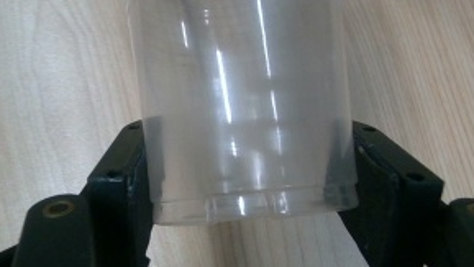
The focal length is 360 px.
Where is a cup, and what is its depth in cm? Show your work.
Pixel: (233, 15)
Endpoints: (140, 80), (343, 64)
Size in pixels = sqrt((343 - 140)^2 + (80 - 64)^2) = 204 px
Physical size: about 4.7 cm
Depth = focal length * physical size / size in pixels = 360 * 4.7 / 204 = 8.3 cm
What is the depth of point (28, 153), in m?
0.161
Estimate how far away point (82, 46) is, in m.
0.166
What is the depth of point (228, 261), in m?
0.162
